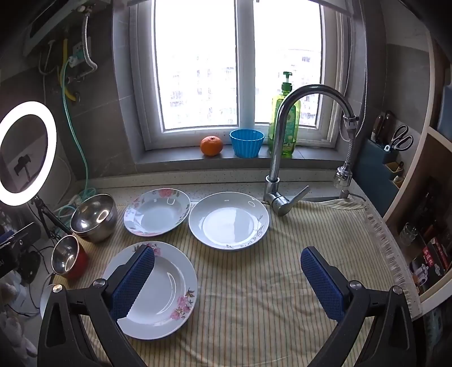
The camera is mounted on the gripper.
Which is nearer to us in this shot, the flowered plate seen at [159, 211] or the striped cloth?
The striped cloth.
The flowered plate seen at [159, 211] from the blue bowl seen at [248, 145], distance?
Around 0.320 m.
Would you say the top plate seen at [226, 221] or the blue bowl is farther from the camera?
The blue bowl.
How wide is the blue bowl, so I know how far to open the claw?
Around 0.094 m.
